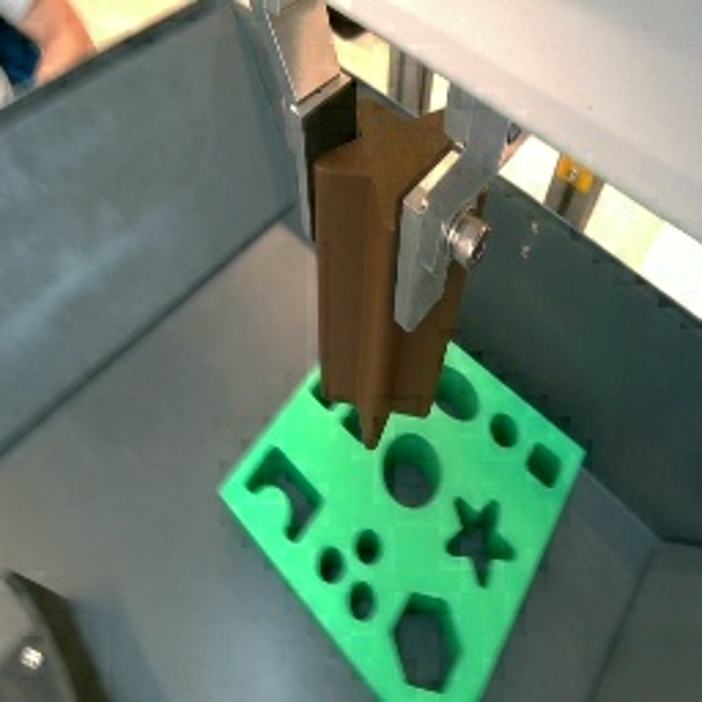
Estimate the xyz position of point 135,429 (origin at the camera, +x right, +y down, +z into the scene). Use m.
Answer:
(-0.224, 0.064, 0.459)

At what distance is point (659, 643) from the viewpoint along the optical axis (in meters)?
0.339

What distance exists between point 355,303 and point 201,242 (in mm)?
440

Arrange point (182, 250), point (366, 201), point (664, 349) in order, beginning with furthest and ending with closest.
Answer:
point (182, 250), point (664, 349), point (366, 201)

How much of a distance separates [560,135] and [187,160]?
54.1cm

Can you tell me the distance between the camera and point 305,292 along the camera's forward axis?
0.538m

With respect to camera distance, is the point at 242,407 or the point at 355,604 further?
the point at 242,407

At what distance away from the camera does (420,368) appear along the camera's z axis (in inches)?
6.83

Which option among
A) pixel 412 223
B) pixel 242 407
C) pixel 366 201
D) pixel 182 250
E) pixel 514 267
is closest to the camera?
pixel 412 223

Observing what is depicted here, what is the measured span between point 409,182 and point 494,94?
0.171 ft

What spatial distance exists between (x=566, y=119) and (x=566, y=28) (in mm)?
10

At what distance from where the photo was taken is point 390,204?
0.401ft

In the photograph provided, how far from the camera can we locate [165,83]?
20.37 inches

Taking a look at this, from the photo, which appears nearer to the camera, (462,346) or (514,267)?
(514,267)

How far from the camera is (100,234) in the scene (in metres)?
0.489

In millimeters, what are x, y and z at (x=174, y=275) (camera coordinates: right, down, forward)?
(-211, -70, 531)

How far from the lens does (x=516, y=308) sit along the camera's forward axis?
1.391 ft

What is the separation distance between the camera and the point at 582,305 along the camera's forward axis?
1.222ft

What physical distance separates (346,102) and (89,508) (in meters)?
0.424

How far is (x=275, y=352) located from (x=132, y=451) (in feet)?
0.559

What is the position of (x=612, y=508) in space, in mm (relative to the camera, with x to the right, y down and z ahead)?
(264, 116, 415)

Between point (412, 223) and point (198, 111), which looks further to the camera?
point (198, 111)

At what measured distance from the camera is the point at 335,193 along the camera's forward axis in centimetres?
13.4
